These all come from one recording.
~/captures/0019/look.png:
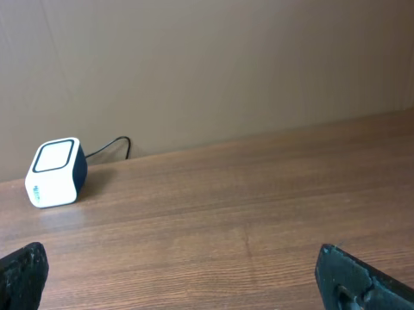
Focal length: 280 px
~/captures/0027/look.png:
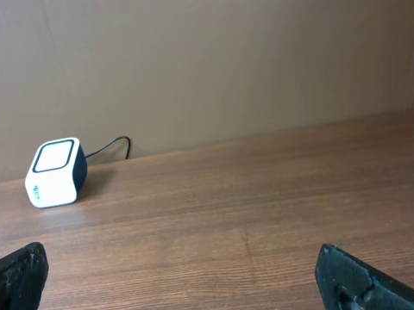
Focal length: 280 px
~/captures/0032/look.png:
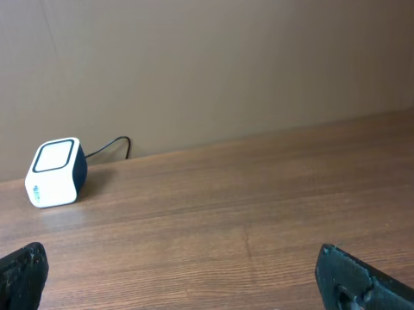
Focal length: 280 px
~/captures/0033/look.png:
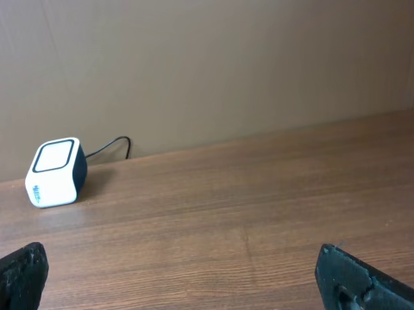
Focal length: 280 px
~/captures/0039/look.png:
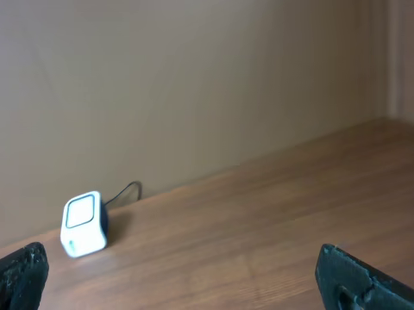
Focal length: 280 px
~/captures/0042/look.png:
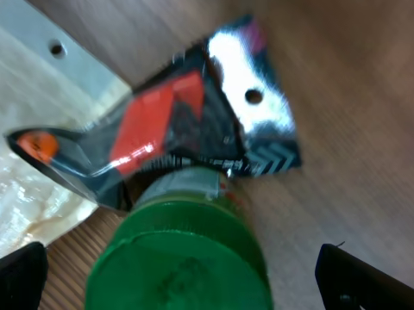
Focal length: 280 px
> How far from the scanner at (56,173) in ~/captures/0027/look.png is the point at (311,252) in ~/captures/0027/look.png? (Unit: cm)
Roughly 41.8 centimetres
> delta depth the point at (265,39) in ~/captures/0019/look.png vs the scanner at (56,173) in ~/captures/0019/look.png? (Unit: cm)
Roughly 8.6 centimetres
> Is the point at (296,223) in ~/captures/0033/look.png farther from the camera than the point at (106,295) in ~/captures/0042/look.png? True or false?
True
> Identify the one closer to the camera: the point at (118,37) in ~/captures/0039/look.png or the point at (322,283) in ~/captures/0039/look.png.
The point at (322,283) in ~/captures/0039/look.png
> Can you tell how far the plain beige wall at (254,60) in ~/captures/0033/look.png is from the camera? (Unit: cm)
Roughly 57.6 centimetres
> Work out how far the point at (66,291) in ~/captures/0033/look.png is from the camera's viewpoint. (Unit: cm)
Roughly 31.6 centimetres
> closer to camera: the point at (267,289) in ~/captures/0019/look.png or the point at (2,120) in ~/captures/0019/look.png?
The point at (267,289) in ~/captures/0019/look.png
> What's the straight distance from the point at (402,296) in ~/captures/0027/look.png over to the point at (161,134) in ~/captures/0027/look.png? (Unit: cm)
Roughly 58.3 centimetres
